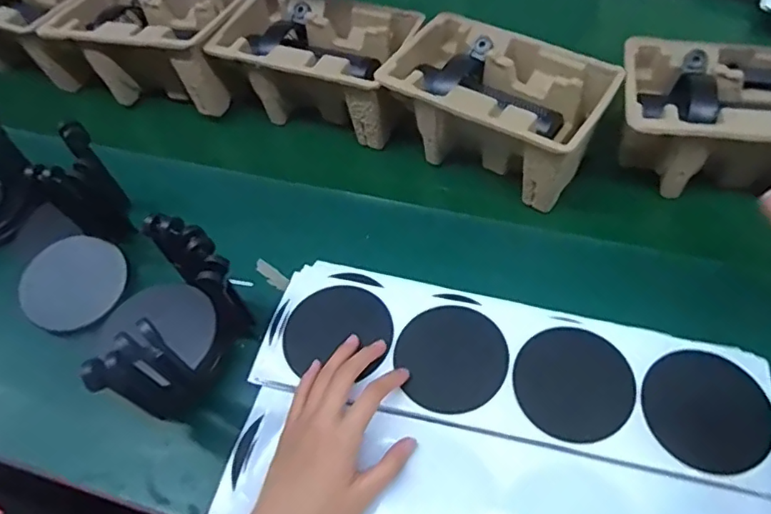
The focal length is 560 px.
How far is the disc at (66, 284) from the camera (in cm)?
53.9
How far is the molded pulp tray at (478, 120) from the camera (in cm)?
62.2
